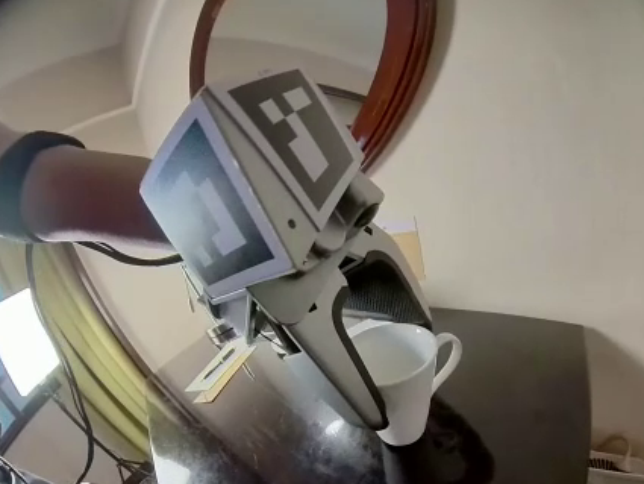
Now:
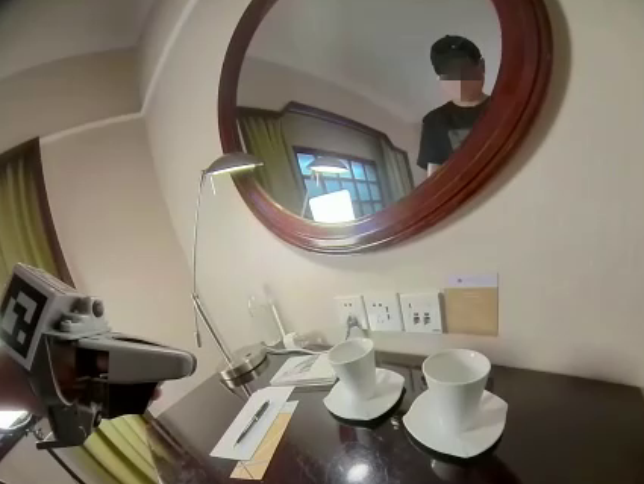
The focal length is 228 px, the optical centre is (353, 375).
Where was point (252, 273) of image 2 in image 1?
hidden
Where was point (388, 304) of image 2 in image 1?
hidden
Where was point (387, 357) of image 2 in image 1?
hidden
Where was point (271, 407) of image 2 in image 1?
[236, 352]
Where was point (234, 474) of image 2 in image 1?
[196, 400]
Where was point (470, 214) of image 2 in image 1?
[384, 166]
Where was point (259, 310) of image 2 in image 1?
hidden
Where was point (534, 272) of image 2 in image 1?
[446, 210]
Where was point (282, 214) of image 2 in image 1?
hidden
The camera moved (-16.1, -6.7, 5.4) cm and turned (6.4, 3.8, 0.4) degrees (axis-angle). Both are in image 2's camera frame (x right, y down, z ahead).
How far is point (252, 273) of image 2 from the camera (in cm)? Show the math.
Match in image 1: hidden, so can't triangulate
Depth by eye: about 74.1 cm
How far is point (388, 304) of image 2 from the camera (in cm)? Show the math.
Match in image 1: hidden, so can't triangulate
Depth by eye: about 49.2 cm
